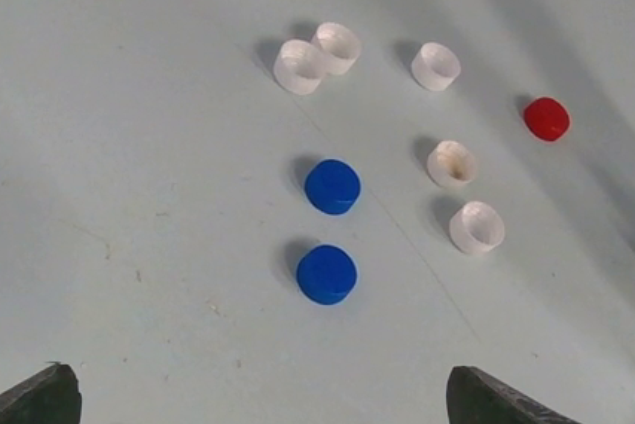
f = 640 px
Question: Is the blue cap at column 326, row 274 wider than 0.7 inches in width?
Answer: Yes

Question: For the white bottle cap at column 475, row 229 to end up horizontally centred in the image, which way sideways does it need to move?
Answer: Left

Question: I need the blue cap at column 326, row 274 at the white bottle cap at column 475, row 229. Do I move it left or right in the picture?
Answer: Right

